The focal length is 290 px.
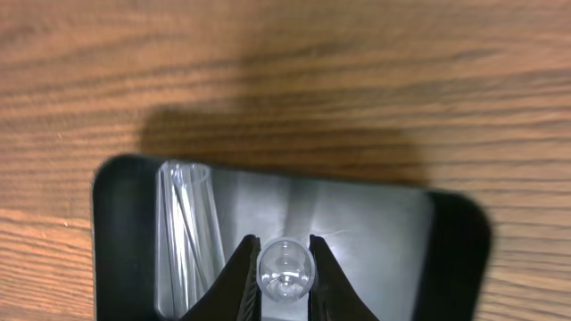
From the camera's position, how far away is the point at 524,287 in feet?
0.559

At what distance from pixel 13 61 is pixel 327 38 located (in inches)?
7.78

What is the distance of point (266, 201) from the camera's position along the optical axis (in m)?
0.179

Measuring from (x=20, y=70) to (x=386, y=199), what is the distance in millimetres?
242

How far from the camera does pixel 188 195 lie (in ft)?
0.594

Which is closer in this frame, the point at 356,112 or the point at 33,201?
the point at 356,112

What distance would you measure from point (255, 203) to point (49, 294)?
16.9cm

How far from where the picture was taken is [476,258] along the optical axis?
0.431 ft

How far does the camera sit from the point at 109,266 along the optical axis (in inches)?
6.18

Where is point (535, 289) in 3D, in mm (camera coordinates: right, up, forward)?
(147, -74, 170)

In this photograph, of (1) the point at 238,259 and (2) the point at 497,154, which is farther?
(2) the point at 497,154

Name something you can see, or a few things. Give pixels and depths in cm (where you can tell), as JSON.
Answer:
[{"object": "tray", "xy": [451, 259], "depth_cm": 14.8}, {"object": "test tube", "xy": [285, 273]}]

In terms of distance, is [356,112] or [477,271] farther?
[356,112]

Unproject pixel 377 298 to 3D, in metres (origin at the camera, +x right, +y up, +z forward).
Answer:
(0.057, -0.084, 0.180)

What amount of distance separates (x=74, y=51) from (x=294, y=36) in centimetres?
13.7

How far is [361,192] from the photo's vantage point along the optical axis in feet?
0.561

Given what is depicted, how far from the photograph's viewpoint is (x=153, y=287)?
19.0cm

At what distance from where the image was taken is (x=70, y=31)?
0.177m
